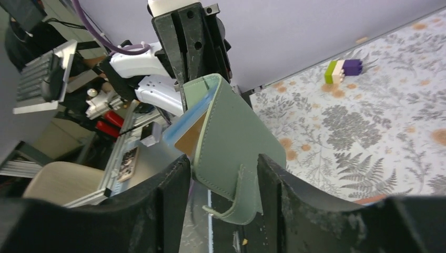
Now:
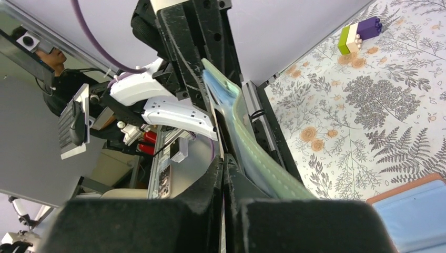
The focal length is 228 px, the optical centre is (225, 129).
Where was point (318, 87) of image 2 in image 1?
[300, 105]
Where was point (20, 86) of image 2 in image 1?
out of view
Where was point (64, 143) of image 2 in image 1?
[25, 96]
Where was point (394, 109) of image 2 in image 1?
[361, 138]
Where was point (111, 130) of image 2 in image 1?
[74, 99]
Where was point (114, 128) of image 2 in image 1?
[80, 97]
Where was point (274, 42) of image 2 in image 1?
[268, 56]
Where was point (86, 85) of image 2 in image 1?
[74, 41]
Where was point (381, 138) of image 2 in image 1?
[346, 160]
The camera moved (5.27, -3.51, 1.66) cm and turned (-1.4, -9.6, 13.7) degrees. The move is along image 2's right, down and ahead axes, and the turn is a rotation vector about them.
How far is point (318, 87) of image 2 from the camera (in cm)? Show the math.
Same point in image 1: (300, 105)
Lens distortion: small
With the camera's turn undone = (300, 105) rotated by (1.4, 9.6, -13.7) degrees = (336, 74)
Disparity in x = 336 - 318 = 18 px
Pixels from centre = 336 - 225 = 111 px
Depth = (focal length * move right - pixels from centre * move ahead) / disparity = (228 * 5.27 - 111 * 1.66) / 18 = (1201.56 - 184.26) / 18 = 1017.3 / 18 = 56.5 cm
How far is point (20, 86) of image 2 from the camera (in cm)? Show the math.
Same point in image 1: out of view, so can't triangulate
Estimated depth: about 203.4 cm
